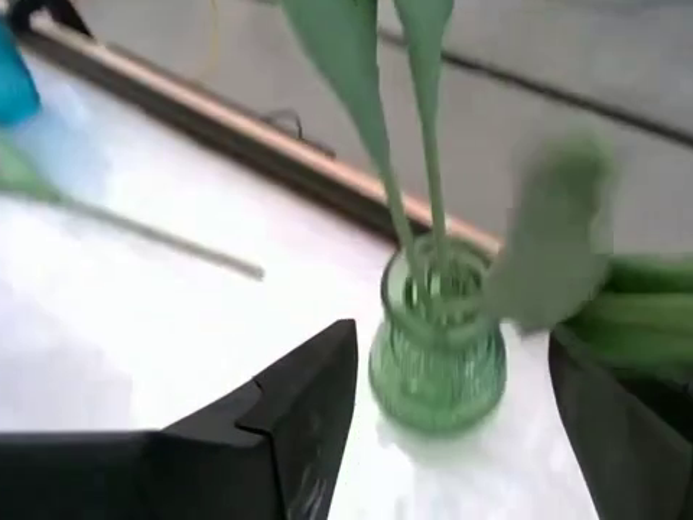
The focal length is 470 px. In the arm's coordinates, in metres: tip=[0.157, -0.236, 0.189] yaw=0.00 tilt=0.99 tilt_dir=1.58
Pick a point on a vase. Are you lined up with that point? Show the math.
Vase: at (435, 354)
Where the gripper would land if lowered vertically: (432, 496)
Gap right in the picture ≈ -0.001 m
Gap up in the picture ≈ 0.042 m
Picture right, in the arm's axes = (cos(yaw), sin(yaw)) = (cos(0.00), sin(0.00)) = (1.000, 0.000)
Picture up, in the arm's axes = (-sin(yaw), cos(yaw)) = (0.000, 1.000)
Move = gap right · picture right + gap up · picture up = -0.001 · (1.000, 0.000) + 0.042 · (0.000, 1.000) = (-0.001, 0.042) m
Goal = tip + move = (0.157, -0.236) + (-0.001, 0.042) = (0.156, -0.194) m
Length of the move = √((-0.001)² + 0.042²) = 0.042 m
Lined up (within 0.02 m)? 0.042 ≥ 0.02, so no
